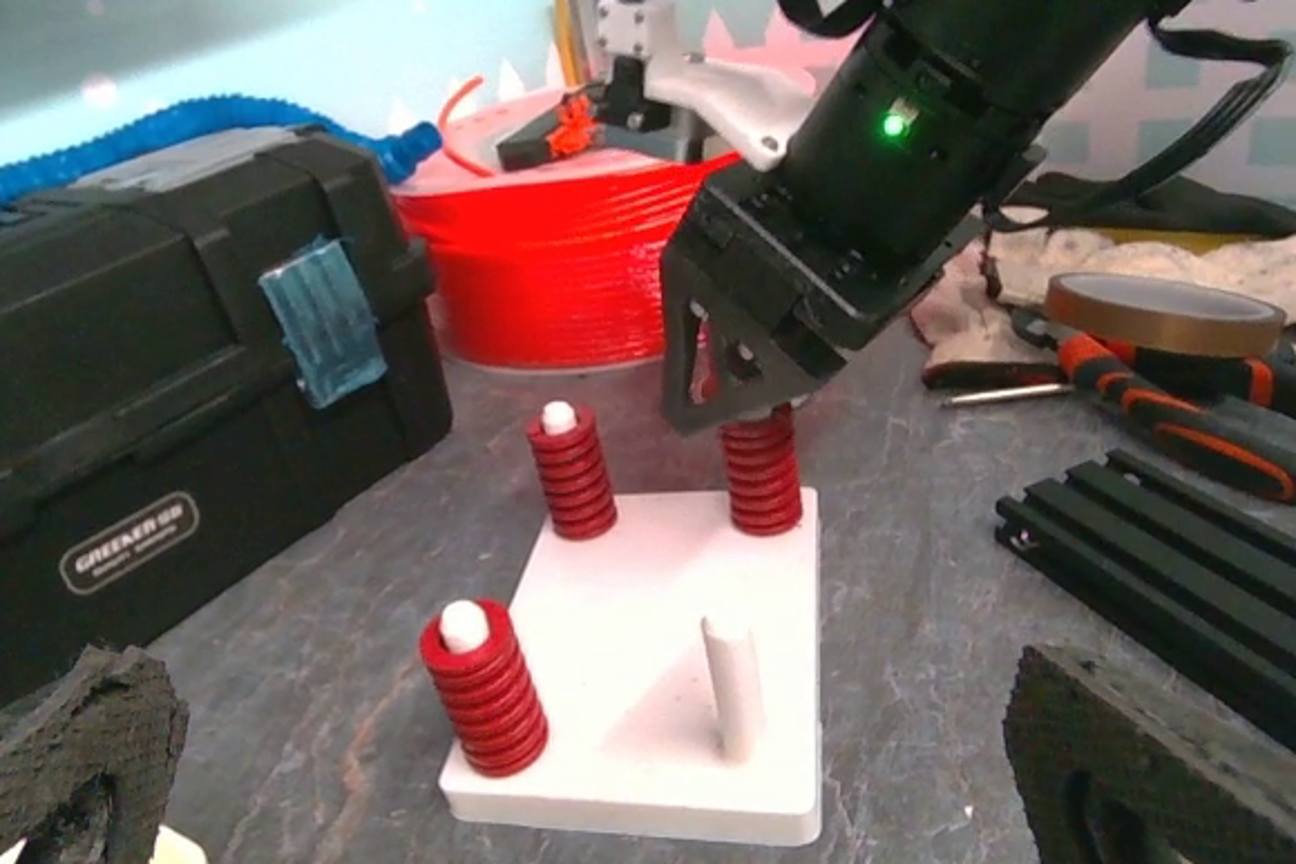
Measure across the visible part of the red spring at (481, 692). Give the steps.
True size ~ 2.7 cm
Endpoints: (445, 706), (528, 675)
Size in the image = sqrt((528 - 445)**2 + (706 - 675)**2) = 89 px
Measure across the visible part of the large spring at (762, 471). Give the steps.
True size ~ 2.8 cm
Endpoints: (728, 475), (797, 467)
Size in the image = sqrt((797 - 728)**2 + (475 - 467)**2) = 69 px
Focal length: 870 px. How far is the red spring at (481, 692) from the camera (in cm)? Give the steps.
Depth = focal length * true size / size in the image = 870 * 2.7 / 89 = 26.4 cm
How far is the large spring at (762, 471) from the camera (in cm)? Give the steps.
Depth = focal length * true size / size in the image = 870 * 2.8 / 69 = 35.3 cm
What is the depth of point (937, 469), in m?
0.39
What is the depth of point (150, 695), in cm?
9.3
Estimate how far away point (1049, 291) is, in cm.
41.7
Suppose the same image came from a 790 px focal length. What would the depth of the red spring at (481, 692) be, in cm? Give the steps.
Depth = focal length * true size / size in the image = 790 * 2.7 / 89 = 24.0 cm
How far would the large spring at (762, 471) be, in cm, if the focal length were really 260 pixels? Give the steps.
Depth = focal length * true size / size in the image = 260 * 2.8 / 69 = 10.6 cm
